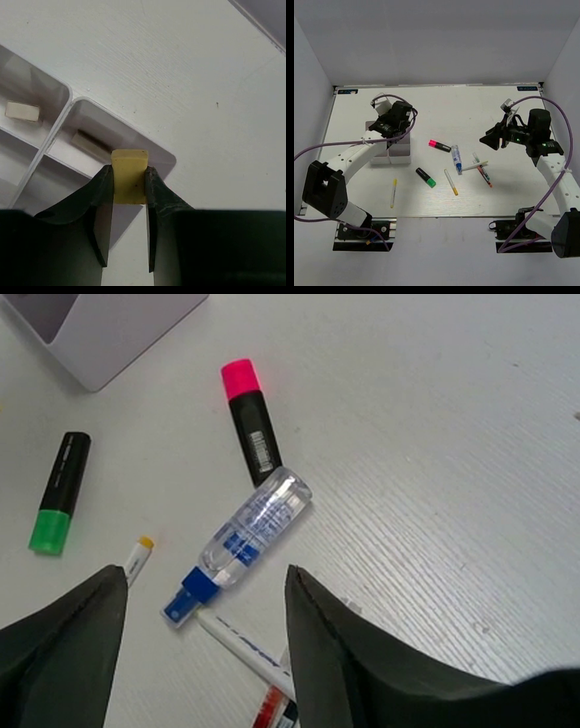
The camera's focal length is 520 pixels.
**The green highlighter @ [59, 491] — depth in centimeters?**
roughly 41.1 centimeters

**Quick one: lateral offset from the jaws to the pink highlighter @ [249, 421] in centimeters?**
right 2.2 centimeters

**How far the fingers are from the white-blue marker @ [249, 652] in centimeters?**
roughly 19.5 centimeters

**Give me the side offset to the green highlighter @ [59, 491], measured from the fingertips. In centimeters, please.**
left 12.8 centimeters

